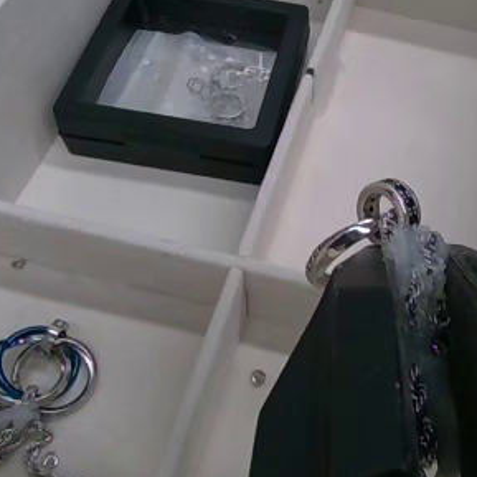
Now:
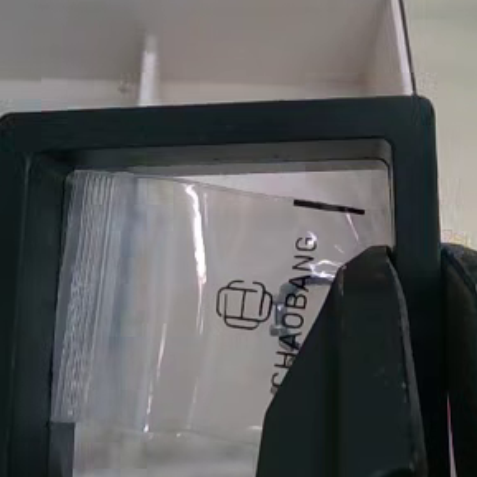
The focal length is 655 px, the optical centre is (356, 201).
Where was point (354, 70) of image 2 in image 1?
out of view
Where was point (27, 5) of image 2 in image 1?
out of view
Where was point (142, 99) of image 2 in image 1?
out of view
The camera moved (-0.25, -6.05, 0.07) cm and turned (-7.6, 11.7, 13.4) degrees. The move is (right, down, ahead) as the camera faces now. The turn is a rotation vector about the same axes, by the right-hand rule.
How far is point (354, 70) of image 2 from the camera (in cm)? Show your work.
Match in image 1: out of view, so can't triangulate
Estimated depth ≈ 24.2 cm
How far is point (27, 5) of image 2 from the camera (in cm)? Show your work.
Match in image 1: out of view, so can't triangulate
Estimated depth ≈ 20.4 cm
